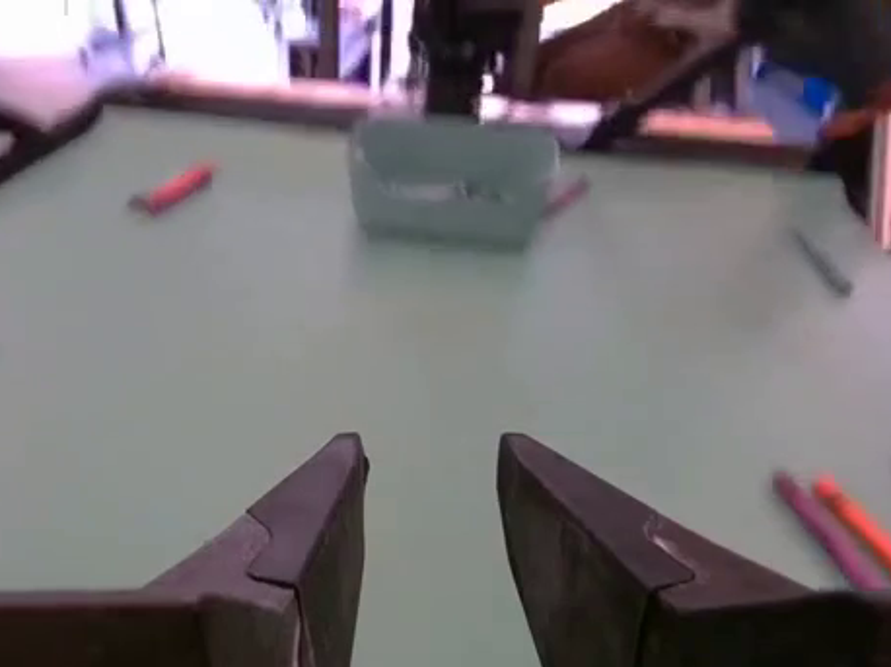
Prompt: How much should the claw move across and up or down to aim at the orange crayon at pixel [855, 516], in cm? Format: JSON Positive means right and up.
Response: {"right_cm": 20.1, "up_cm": -10.5}

Prompt: How far forward, along the gripper's axis, is the orange crayon at pixel [855, 516] from the tips of the jaws, in cm? Format: JSON
Response: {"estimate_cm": 13.8}

